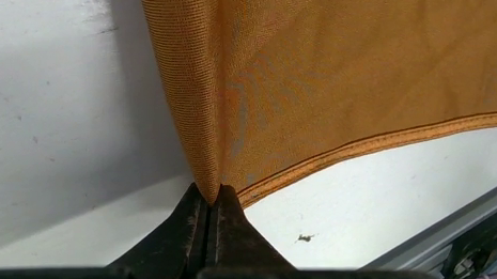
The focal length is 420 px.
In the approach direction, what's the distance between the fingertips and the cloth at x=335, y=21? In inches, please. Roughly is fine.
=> 2
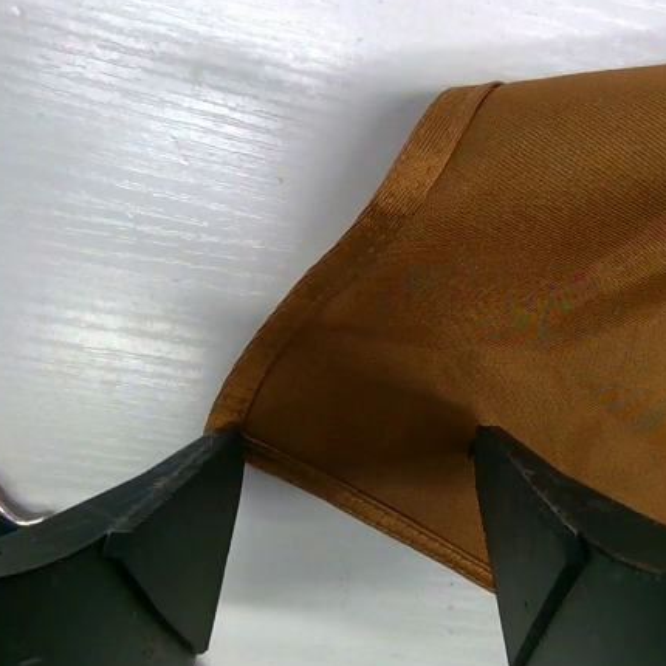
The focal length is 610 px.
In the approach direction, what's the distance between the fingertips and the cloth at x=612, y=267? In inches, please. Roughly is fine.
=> 1
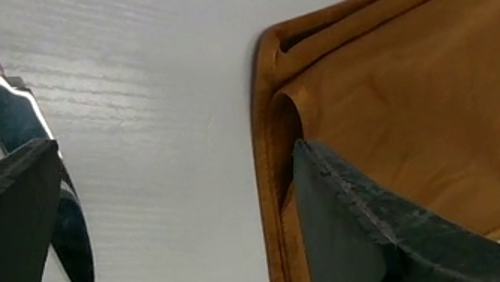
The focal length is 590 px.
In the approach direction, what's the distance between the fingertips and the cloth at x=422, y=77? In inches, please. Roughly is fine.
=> 5
